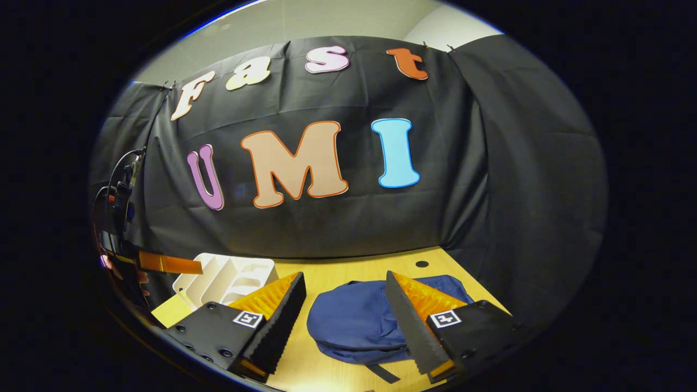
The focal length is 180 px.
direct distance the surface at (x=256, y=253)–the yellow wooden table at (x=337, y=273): 40.8 centimetres
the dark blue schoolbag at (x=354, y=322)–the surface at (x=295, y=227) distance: 49.4 centimetres
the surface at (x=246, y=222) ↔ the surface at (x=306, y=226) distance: 27.7 centimetres
